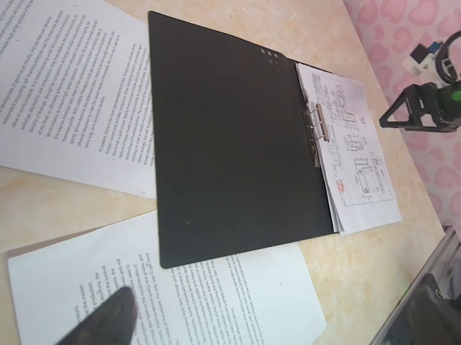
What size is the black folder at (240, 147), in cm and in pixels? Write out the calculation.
Real size ≈ 30.9 cm
Opposite edges: (235, 37), (246, 251)
Size in the image = √((246 − 235)² + (251 − 37)²) = 214 px
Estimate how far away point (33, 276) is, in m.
0.227
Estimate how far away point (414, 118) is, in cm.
46.2
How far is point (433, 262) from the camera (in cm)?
61.9
